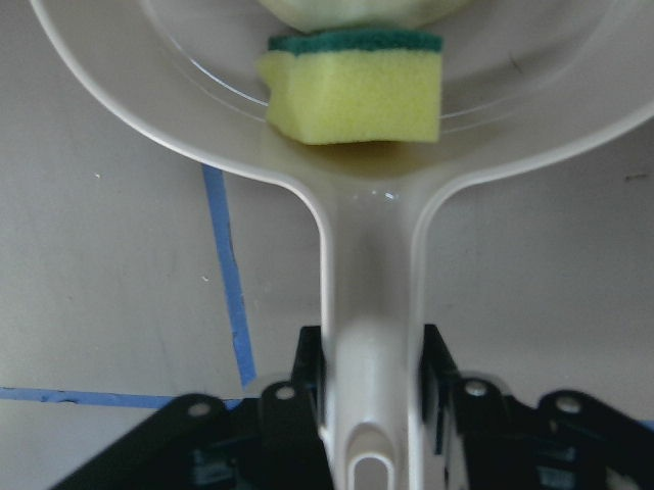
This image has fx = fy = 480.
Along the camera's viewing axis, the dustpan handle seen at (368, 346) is 151 millimetres out.
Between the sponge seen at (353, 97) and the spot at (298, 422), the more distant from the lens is the sponge seen at (353, 97).
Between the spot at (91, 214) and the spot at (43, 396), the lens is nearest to the spot at (91, 214).
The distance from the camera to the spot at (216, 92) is 185 millimetres.
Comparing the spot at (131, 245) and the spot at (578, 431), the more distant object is the spot at (131, 245).
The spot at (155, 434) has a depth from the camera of 94 millimetres.
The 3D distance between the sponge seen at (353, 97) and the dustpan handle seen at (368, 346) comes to 80 millimetres.
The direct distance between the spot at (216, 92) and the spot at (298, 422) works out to 136 millimetres.
